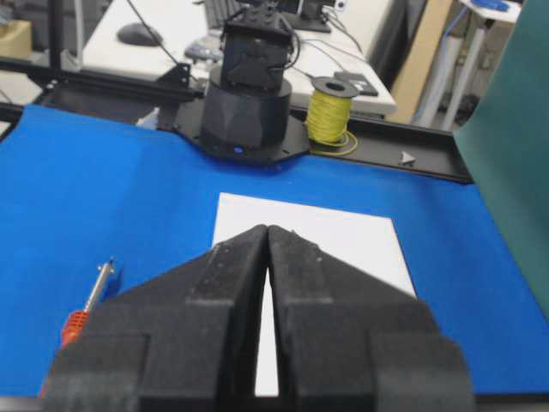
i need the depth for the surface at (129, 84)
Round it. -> 0.83m
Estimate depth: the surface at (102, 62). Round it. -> 0.99m
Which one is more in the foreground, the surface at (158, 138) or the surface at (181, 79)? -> the surface at (158, 138)
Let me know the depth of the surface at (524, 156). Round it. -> 0.60m
